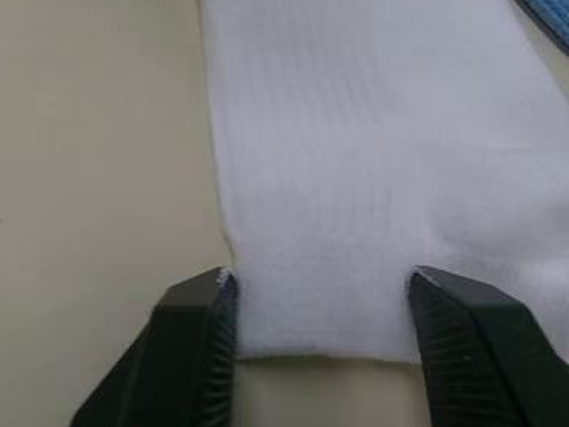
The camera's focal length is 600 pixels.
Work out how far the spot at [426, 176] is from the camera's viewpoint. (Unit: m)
0.107 meters.
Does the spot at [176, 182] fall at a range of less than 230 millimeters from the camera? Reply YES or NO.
YES
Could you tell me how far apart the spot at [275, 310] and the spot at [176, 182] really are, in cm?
~3.1 centimeters
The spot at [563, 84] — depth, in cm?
It's 14.8 centimeters away.
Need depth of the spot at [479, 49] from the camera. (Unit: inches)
Around 5.0 inches.
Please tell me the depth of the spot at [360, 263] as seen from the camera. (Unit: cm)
10.0 centimeters from the camera.
